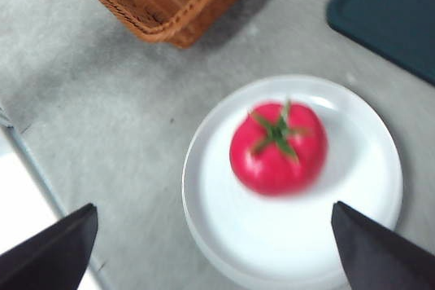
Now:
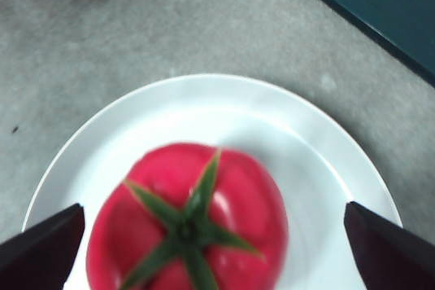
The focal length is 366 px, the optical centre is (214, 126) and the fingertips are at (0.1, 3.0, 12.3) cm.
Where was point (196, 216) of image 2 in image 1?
[281, 126]
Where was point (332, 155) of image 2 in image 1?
[354, 114]
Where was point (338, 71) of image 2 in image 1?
[357, 71]
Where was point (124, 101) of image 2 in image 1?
[236, 95]
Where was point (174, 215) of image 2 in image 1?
[271, 126]
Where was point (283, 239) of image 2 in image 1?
[325, 143]
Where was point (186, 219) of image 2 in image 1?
[276, 127]
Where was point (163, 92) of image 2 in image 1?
[257, 89]
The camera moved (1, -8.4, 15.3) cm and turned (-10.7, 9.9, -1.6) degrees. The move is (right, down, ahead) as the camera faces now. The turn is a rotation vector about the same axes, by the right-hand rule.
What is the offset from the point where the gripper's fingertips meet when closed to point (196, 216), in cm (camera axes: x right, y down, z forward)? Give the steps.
Match in image 1: (281, 126)
Lens distortion: small
Corrected for the turn = (281, 126) rotated by (10.7, -9.9, 1.6) degrees = (218, 58)
Shift in y = 58 - 216 = -158 px
Pixels from centre = 58 - 126 = -68 px
Depth = (focal length * move down - pixels from centre * move ahead) / shift = (366 * (-8.4) - (-68) * 15.3) / (-158) = (-3074.4 - (-1040.4)) / (-158) = -2034 / (-158) = 12.9 cm
Right of the camera = (x - centre x) * depth / focal length = (196 - 214) * 12.9 / 366 = -0.6 cm
Down from the camera = (y - centre y) * depth / focal length = (216 - 126) * 12.9 / 366 = 3.2 cm
Offset = (right, down, depth) - fingertips = (-0.6, 3.2, 12.9) - (0.1, 3.0, 12.3) = (-0.7, 0.2, 0.6) cm
Is that point where the fingertips would close? yes
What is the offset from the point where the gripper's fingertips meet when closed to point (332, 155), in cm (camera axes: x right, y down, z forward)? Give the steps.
Match in image 1: (354, 114)
Lens distortion: small
Corrected for the turn = (354, 114) rotated by (10.7, -9.9, 1.6) degrees = (289, 50)
Shift in y = 50 - 155 = -105 px
Pixels from centre = 50 - 126 = -76 px
Depth = (focal length * move down - pixels from centre * move ahead) / shift = (366 * (-8.4) - (-76) * 15.3) / (-105) = (-3074.4 - (-1162.8)) / (-105) = -1911.6 / (-105) = 18.2 cm
Right of the camera = (x - centre x) * depth / focal length = (332 - 214) * 18.2 / 366 = 5.9 cm
Down from the camera = (y - centre y) * depth / focal length = (155 - 126) * 18.2 / 366 = 1.4 cm
Offset = (right, down, depth) - fingertips = (5.9, 1.4, 18.2) - (0.1, 3.0, 12.3) = (5.8, -1.6, 5.9) cm
Is that point where the fingertips would close? no
